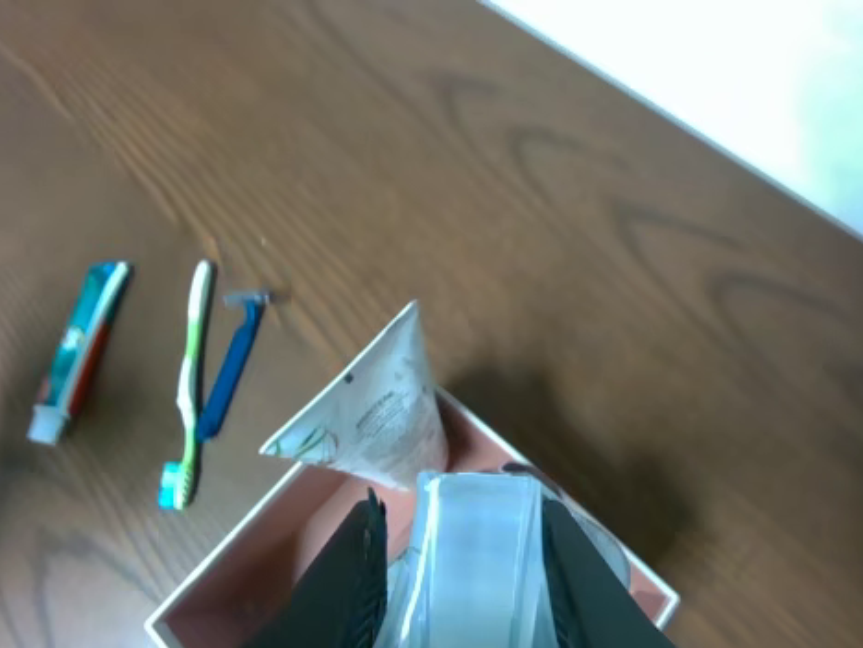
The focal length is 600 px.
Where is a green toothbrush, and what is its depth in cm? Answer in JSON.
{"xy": [179, 477], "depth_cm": 40.8}
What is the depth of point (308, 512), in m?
0.39
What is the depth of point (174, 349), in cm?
45.2
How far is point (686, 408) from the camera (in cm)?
41.4
